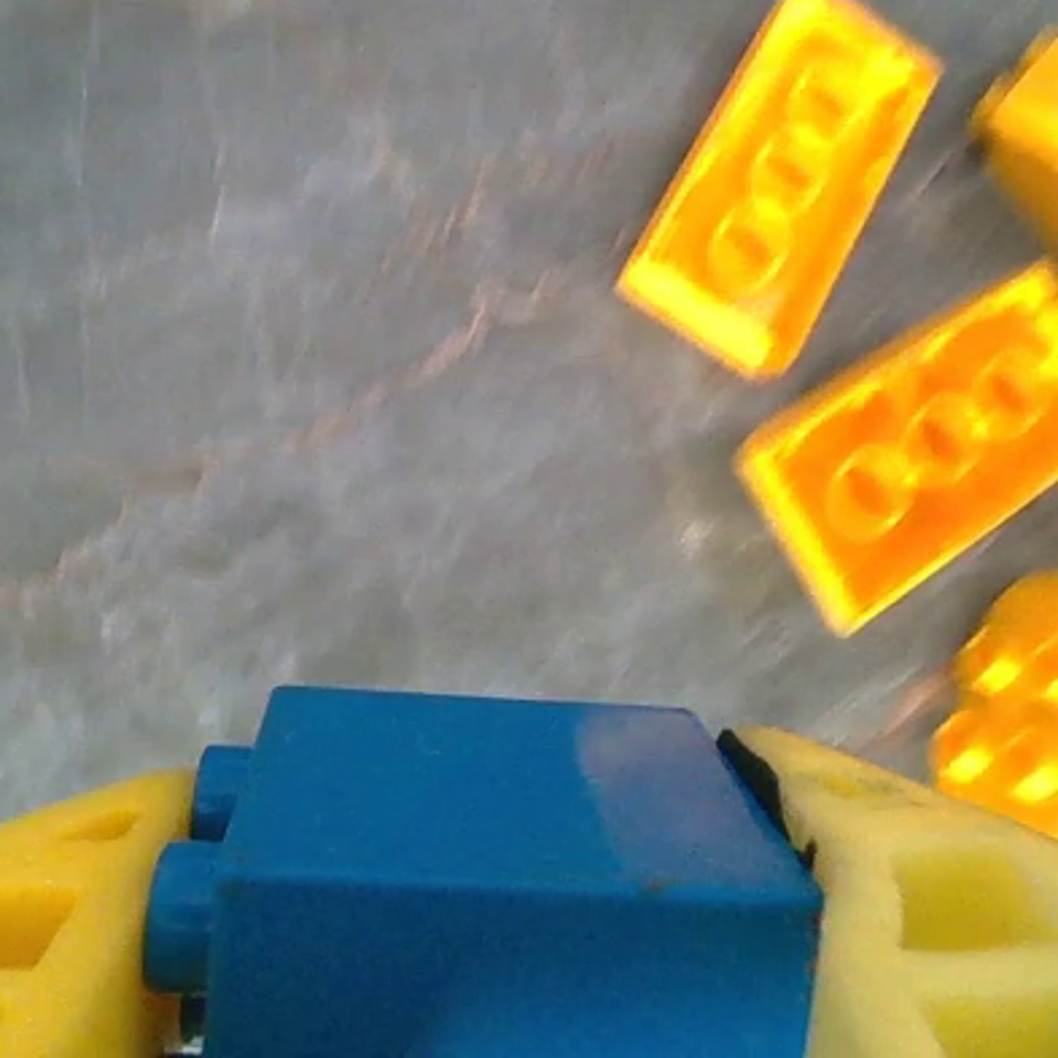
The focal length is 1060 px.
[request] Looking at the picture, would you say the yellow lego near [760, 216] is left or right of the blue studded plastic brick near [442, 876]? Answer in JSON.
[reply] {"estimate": "right"}
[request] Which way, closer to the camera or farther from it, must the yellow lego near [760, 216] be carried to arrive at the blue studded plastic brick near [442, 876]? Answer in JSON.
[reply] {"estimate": "closer"}
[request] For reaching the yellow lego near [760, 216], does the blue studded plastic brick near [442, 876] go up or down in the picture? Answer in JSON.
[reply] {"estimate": "up"}
